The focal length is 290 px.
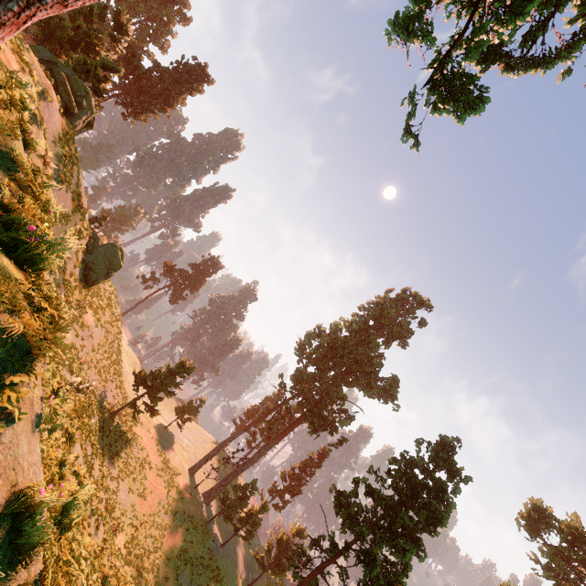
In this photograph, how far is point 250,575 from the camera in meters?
36.6

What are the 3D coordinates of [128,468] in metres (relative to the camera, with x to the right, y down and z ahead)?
(-14.59, 15.57, 26.02)

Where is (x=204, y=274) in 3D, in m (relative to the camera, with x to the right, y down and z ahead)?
(-18.53, -3.94, 61.44)

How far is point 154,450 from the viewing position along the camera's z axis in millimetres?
30938

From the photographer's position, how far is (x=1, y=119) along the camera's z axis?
392cm

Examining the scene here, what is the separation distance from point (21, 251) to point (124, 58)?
2065 inches

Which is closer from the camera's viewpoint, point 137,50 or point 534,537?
point 534,537

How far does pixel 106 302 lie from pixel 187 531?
22642 mm

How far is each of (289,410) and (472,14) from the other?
3887cm

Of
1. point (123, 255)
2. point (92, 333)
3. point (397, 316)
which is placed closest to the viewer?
point (92, 333)

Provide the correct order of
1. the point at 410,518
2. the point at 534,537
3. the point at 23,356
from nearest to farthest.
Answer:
1. the point at 23,356
2. the point at 410,518
3. the point at 534,537

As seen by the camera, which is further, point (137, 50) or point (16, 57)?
point (137, 50)

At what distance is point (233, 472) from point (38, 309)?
134ft

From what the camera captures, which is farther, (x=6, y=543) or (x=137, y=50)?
(x=137, y=50)

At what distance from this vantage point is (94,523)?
33.8ft

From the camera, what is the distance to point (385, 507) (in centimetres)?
2152

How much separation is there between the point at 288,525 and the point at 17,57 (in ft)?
316

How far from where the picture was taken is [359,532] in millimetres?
19953

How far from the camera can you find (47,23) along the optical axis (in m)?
22.7

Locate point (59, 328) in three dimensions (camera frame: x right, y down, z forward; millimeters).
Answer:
(-2235, 338, 2811)

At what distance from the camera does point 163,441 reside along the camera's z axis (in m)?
34.1

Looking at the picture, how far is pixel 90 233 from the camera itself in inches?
952

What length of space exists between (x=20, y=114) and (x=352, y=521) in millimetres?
29735
